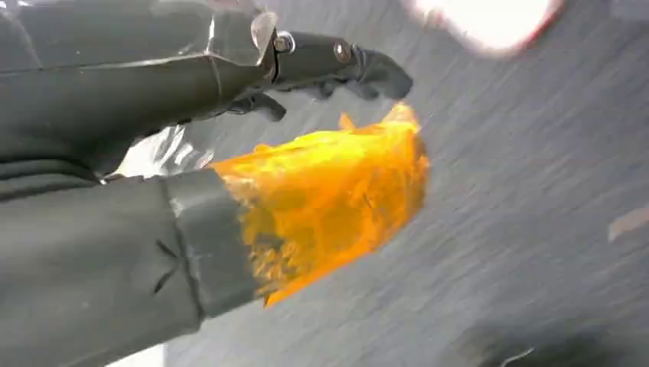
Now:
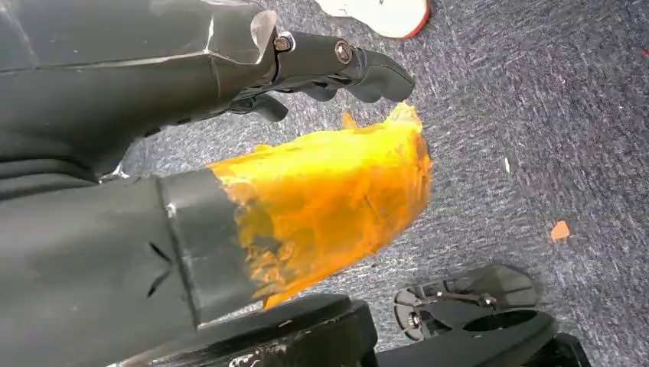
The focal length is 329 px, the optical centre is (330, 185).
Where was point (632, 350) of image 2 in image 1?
out of view
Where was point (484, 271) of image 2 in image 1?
[566, 346]
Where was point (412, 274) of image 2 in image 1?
[474, 324]
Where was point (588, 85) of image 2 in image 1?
out of view
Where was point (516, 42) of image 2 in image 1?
out of view
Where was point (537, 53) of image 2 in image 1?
out of view
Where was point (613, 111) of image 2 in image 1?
out of view
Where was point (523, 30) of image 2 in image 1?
out of view
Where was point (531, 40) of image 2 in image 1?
out of view
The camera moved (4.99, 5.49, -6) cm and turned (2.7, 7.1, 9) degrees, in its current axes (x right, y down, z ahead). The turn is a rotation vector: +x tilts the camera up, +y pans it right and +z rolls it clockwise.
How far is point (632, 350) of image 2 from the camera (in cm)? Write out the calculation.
Match in image 1: out of view, so can't triangulate
Depth ≈ 44.7 cm
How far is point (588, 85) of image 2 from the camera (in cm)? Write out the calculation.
Match in image 1: out of view, so can't triangulate
Depth ≈ 50.2 cm
